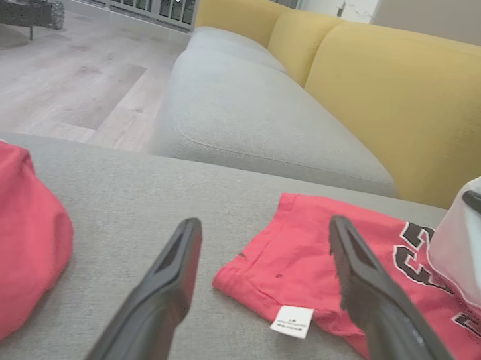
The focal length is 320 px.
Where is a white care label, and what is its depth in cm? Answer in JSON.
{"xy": [290, 325], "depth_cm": 23.3}
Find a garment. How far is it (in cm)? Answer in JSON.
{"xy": [281, 272], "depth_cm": 29.3}
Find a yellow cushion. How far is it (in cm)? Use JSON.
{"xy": [302, 26], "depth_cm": 190.9}
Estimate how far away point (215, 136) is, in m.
0.645
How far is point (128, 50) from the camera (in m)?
2.567
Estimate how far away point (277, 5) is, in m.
2.676
